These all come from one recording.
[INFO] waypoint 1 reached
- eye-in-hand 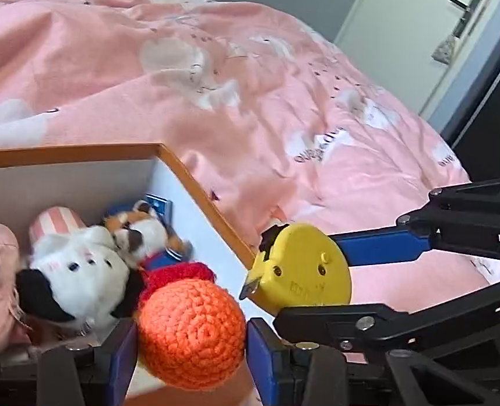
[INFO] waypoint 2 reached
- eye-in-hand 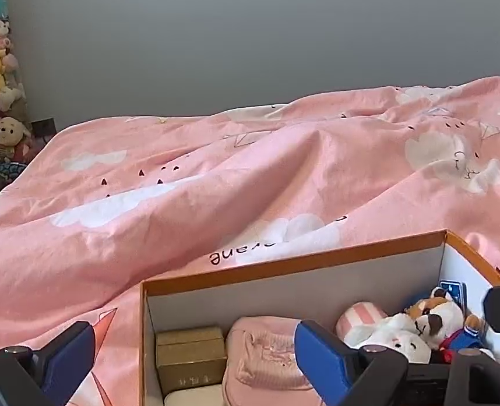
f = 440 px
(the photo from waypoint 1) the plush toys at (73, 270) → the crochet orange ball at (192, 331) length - 0.19m
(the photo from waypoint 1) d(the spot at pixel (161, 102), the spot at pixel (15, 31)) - 0.20m
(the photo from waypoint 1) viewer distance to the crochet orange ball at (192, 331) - 0.13m
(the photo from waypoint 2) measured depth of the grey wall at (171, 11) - 1.81m
